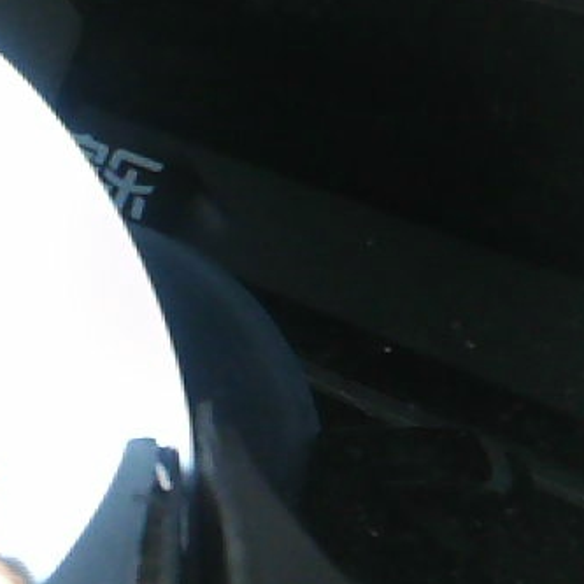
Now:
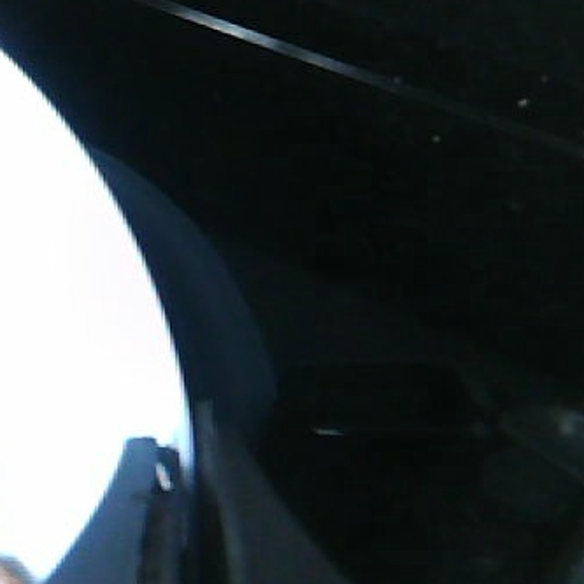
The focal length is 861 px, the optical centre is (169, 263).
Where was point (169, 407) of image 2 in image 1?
moved
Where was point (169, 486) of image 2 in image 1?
on the gripper
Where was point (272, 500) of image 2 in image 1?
on the gripper
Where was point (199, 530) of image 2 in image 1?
on the gripper
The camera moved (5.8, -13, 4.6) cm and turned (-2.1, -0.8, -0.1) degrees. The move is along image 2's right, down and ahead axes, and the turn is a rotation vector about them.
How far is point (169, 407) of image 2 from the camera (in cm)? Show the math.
In image 1: it moved, so can't triangulate
Depth by eye ≈ 11.3 cm
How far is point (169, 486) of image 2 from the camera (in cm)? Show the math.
In image 1: it moves with the camera, so can't triangulate
Depth by eye ≈ 9.8 cm
